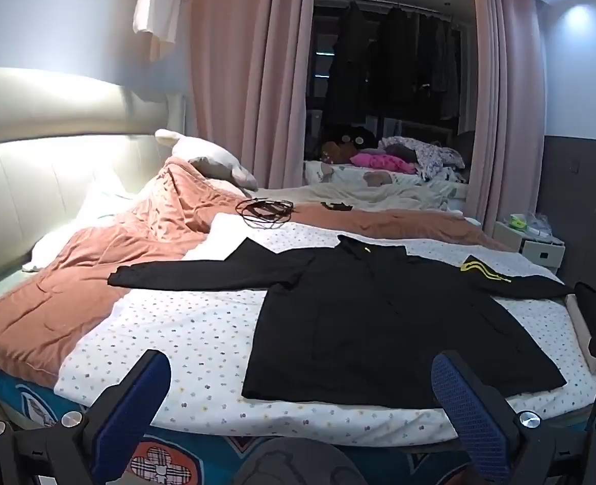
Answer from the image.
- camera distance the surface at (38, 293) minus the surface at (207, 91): -1282 mm
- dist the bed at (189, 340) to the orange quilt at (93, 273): 437 mm
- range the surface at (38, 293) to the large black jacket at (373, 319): 812 mm
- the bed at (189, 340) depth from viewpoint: 508 mm
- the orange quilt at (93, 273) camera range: 719 mm
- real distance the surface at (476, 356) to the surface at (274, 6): 2183 mm
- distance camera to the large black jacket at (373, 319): 612 mm
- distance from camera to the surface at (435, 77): 2066 mm
